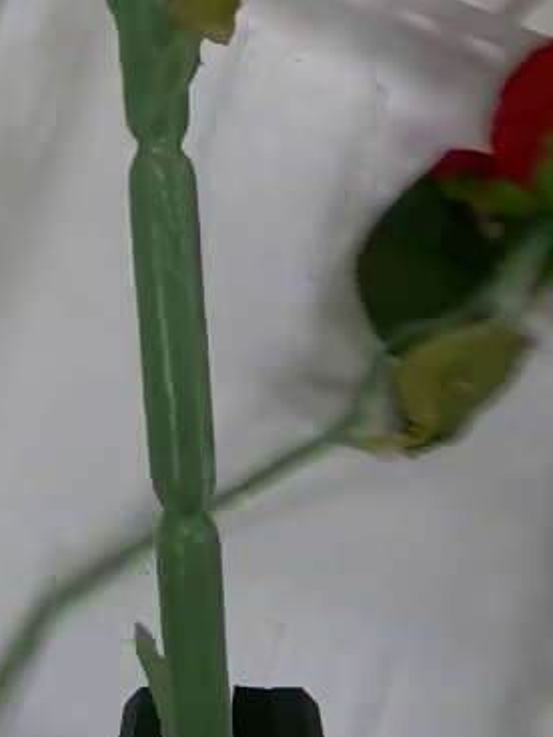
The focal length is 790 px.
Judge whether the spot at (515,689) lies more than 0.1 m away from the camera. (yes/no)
yes
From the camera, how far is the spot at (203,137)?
~0.254 m
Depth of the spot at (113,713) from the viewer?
~0.242 m
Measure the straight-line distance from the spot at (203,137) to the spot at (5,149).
~0.064 m
